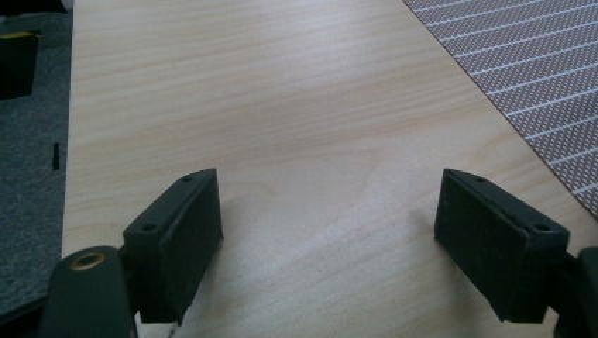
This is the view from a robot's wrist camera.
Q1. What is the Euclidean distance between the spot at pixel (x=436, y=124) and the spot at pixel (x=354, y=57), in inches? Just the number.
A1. 2.0

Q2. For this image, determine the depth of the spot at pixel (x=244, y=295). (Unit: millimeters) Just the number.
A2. 94

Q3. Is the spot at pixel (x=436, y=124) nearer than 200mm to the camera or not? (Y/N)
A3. Y

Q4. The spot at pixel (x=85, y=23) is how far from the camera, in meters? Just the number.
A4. 0.159

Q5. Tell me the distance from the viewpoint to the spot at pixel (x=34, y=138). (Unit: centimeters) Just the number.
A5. 94.6

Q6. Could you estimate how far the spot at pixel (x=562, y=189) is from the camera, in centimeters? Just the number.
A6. 11.2

